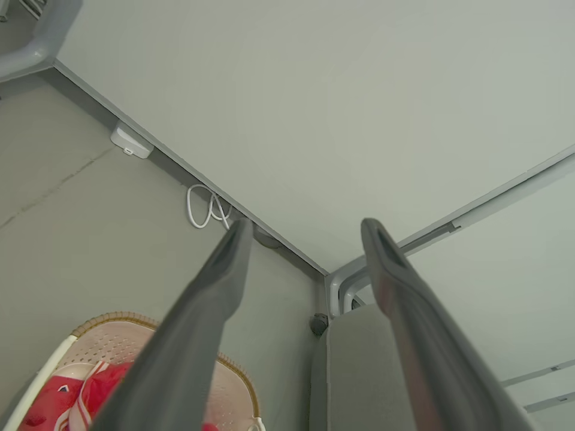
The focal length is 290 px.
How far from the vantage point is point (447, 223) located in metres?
0.826

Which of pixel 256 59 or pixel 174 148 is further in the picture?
pixel 174 148

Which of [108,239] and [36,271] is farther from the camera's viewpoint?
[108,239]

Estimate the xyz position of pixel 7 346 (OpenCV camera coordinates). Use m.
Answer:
(-0.388, 0.183, 0.425)

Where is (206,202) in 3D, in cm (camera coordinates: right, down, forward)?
(-23.2, -4.0, 87.5)

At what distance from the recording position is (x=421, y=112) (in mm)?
637

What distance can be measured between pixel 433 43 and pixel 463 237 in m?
0.564

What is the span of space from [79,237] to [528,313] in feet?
4.648

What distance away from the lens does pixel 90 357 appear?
44.4 centimetres

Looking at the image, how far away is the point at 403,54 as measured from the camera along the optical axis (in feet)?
1.863

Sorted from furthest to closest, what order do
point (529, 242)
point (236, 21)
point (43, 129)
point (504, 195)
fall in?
point (529, 242)
point (504, 195)
point (43, 129)
point (236, 21)

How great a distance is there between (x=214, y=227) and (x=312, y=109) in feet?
1.380

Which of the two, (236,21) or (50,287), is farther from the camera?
(236,21)

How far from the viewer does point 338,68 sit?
1.970 feet

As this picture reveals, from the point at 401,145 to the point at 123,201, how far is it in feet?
2.165

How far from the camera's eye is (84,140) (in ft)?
2.278

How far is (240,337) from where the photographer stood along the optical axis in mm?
708

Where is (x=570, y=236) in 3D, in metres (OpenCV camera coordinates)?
(0.853, 0.065, 0.786)

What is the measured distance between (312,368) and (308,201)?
434 mm

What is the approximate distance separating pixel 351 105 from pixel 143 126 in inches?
19.71

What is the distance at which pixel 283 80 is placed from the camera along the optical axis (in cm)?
62.9

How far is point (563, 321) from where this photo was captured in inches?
40.50

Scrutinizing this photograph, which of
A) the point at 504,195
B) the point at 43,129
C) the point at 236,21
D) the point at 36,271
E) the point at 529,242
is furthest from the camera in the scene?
the point at 529,242
